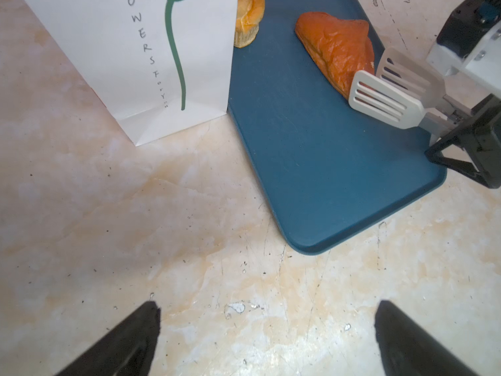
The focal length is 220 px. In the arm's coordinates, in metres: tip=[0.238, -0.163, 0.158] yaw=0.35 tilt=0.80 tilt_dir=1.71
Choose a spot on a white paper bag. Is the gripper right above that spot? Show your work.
White paper bag: pixel (136, 60)
Spot straight below the gripper: (234, 285)
Offset right in the image: about -0.082 m
Offset up in the image: about 0.145 m
Image right, in the arm's axes = (cos(yaw), sin(yaw)) = (cos(0.35), sin(0.35)) = (0.939, 0.343)
Image up, in the arm's axes = (-sin(yaw), cos(yaw)) = (-0.343, 0.939)
Move = offset right * image right + offset up * image up = -0.082 * (0.939, 0.343) + 0.145 * (-0.343, 0.939) = (-0.127, 0.108) m
Target = tip + move = (0.238, -0.163) + (-0.127, 0.108) = (0.111, -0.055) m
Distance to move = sqrt((-0.127)^2 + 0.108^2) = 0.167 m
Lined up (within 0.02 m)? 0.167 >= 0.02, so no
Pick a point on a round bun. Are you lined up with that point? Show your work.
Round bun: pixel (246, 19)
Spot straight below the gripper: (234, 285)
Offset right in the image: about -0.001 m
Offset up in the image: about 0.280 m
Image right, in the arm's axes = (cos(yaw), sin(yaw)) = (cos(0.35), sin(0.35)) = (0.939, 0.343)
Image up, in the arm's axes = (-sin(yaw), cos(yaw)) = (-0.343, 0.939)
Move = offset right * image right + offset up * image up = -0.001 * (0.939, 0.343) + 0.280 * (-0.343, 0.939) = (-0.097, 0.263) m
Target = tip + move = (0.238, -0.163) + (-0.097, 0.263) = (0.141, 0.100) m
Distance to move = sqrt((-0.097)^2 + 0.263^2) = 0.280 m
Lined up (within 0.02 m)? 0.280 >= 0.02, so no
